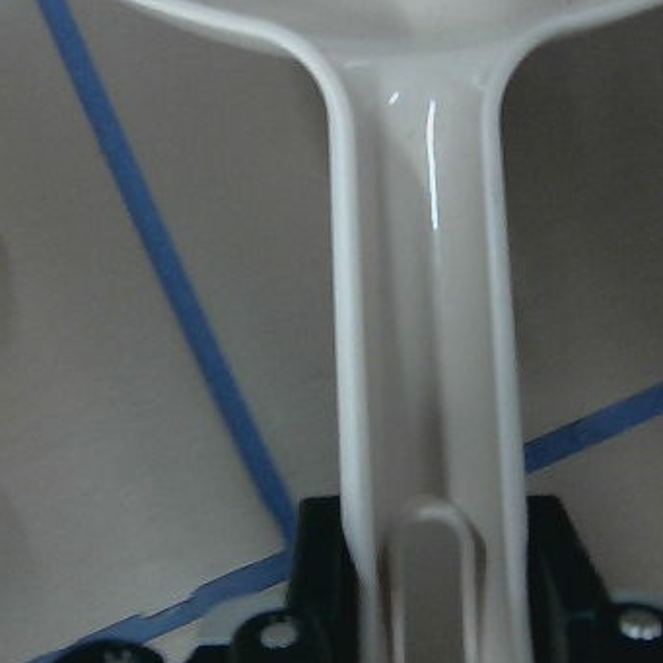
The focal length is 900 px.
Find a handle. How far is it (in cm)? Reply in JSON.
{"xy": [434, 492], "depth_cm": 14.8}
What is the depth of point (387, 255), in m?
0.156
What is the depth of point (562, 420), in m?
0.316
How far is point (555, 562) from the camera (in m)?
0.132
